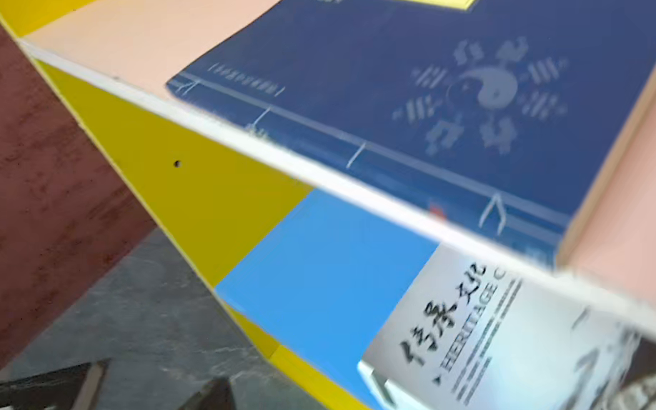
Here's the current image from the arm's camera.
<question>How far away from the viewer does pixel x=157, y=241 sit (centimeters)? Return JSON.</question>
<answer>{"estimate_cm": 84.9}</answer>
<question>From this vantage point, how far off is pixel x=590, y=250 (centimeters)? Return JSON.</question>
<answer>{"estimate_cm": 11.2}</answer>
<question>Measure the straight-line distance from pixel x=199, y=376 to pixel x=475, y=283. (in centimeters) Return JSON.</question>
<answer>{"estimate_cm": 41.6}</answer>
